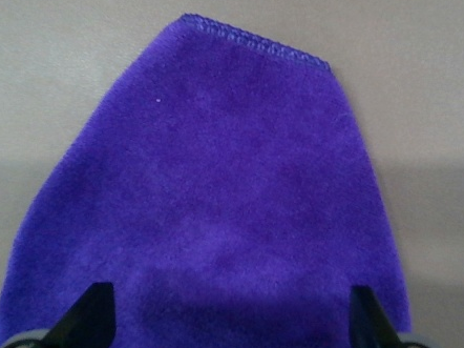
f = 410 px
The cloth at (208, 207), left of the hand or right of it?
Left.

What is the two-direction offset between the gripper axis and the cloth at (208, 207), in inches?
0.5in left, 1.2in up.

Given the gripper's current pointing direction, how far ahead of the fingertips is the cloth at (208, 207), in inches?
0.6in.

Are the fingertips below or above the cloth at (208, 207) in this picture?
Below.

